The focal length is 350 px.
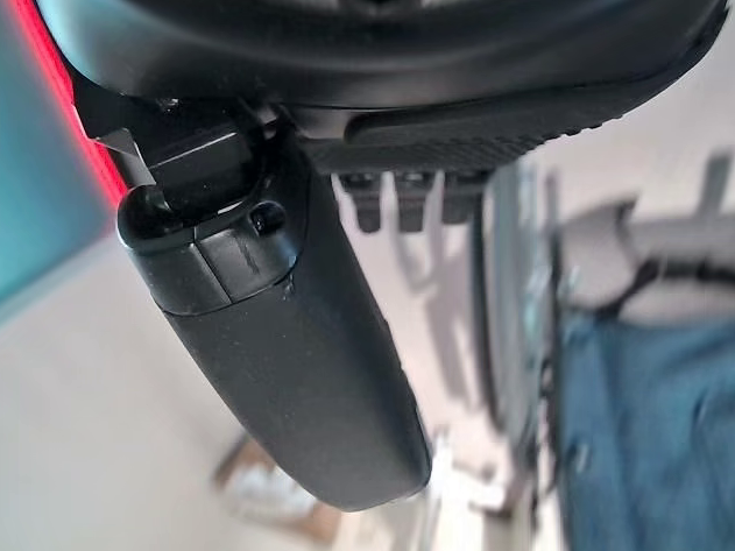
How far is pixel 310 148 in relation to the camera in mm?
71

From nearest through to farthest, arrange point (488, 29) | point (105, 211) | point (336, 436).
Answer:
point (488, 29) → point (336, 436) → point (105, 211)

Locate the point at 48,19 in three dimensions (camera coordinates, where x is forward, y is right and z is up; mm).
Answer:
(44, -41, 33)

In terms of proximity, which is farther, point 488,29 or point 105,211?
point 105,211

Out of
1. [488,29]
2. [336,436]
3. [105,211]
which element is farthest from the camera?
[105,211]

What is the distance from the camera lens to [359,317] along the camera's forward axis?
2.52 inches

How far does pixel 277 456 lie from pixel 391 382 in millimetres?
29

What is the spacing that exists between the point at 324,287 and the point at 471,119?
1.38 inches

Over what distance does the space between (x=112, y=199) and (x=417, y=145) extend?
100.2 centimetres

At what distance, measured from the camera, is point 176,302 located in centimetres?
5.5

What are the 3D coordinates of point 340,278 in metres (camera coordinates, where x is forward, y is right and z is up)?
(0.061, -0.005, -0.001)

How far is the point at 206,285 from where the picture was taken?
5.3cm

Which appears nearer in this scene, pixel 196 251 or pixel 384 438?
pixel 196 251

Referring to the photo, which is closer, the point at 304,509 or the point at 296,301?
the point at 296,301

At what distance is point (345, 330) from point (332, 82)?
38 mm

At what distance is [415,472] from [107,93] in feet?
0.309

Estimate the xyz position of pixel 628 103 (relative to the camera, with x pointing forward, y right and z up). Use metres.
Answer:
(0.053, 0.038, 0.025)

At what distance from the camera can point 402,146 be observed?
67 mm

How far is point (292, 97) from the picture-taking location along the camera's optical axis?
0.169 ft

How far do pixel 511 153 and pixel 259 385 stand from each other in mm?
64

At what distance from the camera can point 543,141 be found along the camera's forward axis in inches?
2.47

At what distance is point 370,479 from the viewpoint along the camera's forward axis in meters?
0.078

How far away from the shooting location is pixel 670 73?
4.9cm
